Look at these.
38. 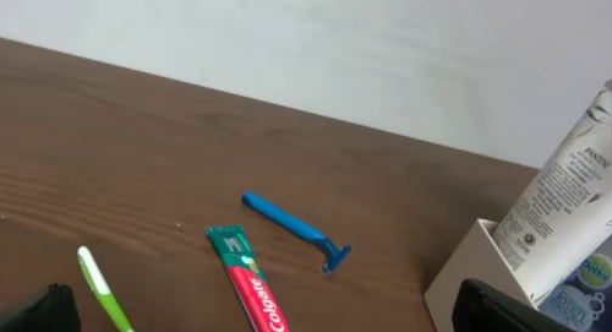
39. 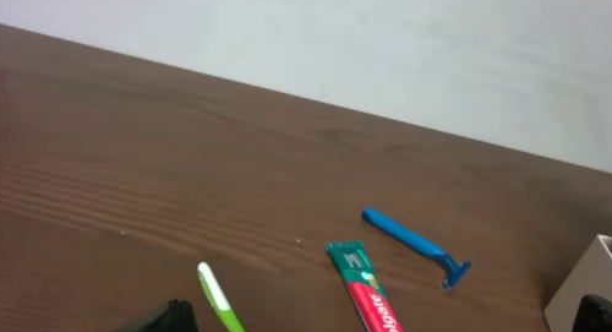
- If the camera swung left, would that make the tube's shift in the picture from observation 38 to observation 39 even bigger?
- Yes
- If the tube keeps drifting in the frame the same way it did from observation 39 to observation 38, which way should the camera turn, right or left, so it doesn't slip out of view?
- Left
